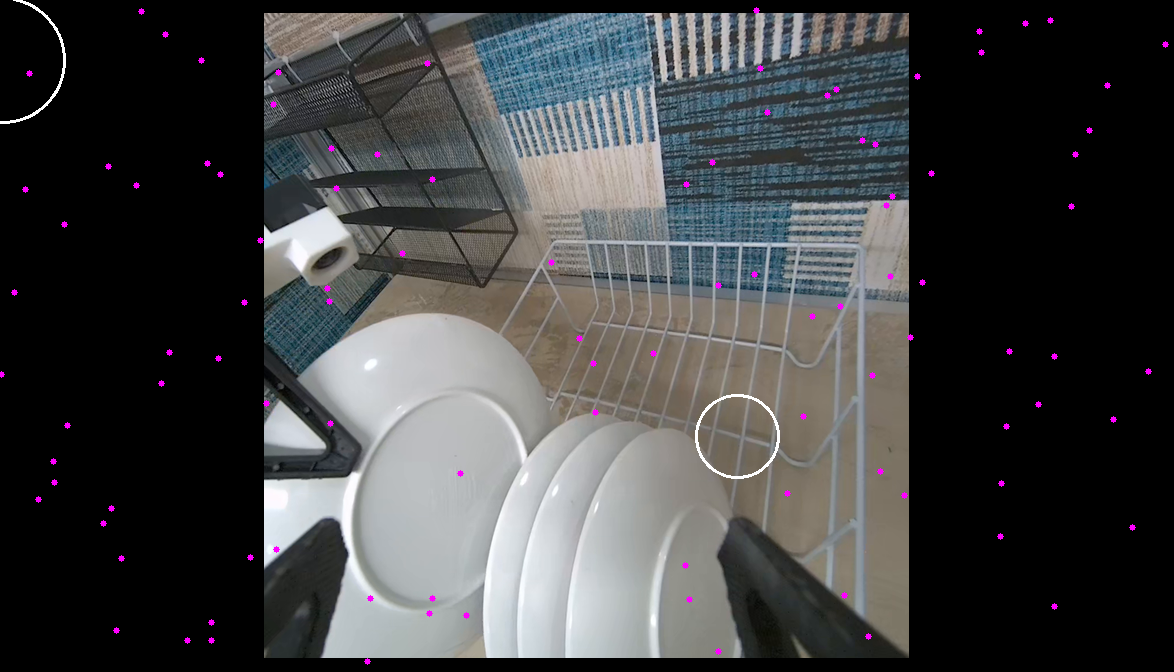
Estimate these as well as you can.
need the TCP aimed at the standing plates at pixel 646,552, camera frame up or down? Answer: down
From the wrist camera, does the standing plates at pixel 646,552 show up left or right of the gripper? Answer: right
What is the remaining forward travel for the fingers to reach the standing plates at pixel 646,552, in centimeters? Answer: 8.4
